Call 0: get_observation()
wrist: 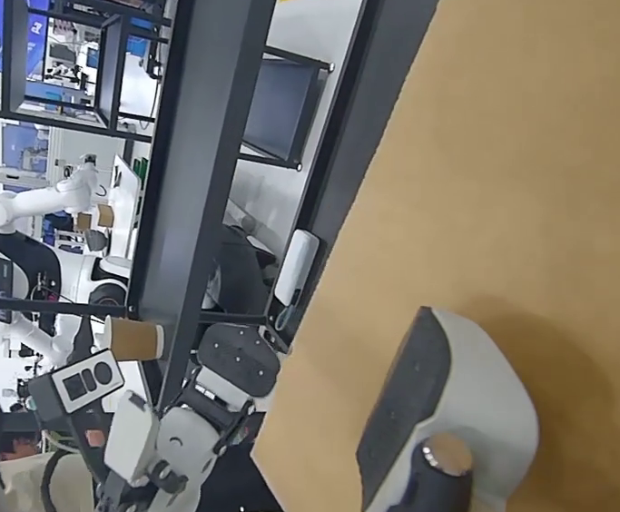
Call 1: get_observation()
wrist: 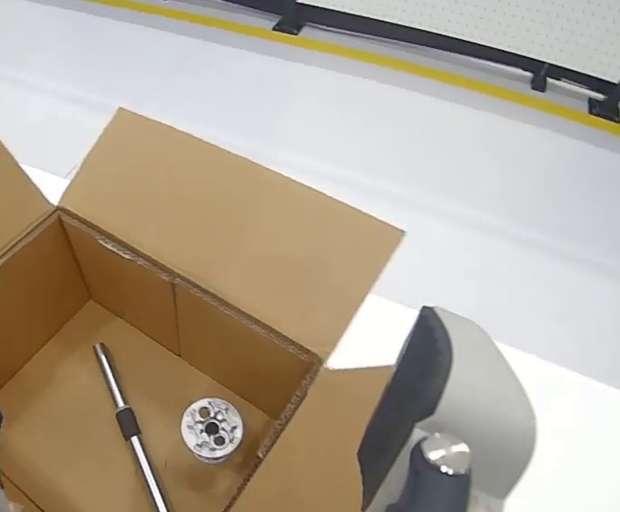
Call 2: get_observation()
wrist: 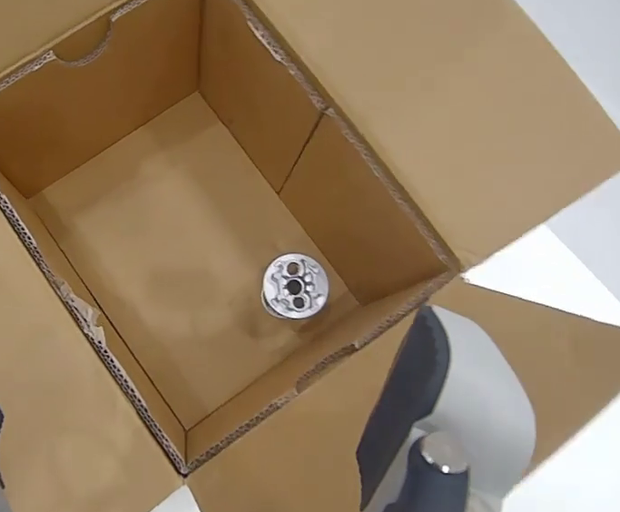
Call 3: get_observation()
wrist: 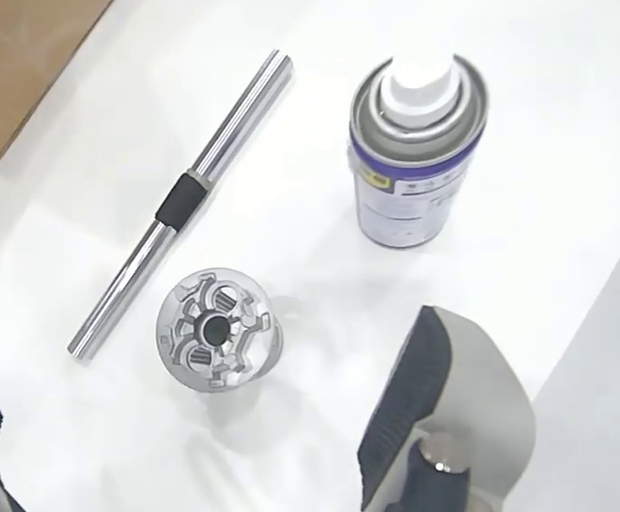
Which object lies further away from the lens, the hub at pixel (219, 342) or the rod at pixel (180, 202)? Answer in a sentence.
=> The rod, it's more distant.
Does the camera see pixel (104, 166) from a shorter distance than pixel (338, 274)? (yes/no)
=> no
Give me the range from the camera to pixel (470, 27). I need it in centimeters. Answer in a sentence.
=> It's roughly 27.8cm from the lens.
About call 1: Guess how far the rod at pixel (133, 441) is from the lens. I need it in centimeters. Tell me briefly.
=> Roughly 40.7cm from the viewpoint.
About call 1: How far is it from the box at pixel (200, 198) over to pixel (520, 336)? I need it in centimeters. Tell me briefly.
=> 126.2cm or so.
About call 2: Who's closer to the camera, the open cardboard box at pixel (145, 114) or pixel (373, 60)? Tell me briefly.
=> Going with pixel (373, 60).
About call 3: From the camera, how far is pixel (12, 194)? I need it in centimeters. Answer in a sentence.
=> Its depth is about 30.7cm.
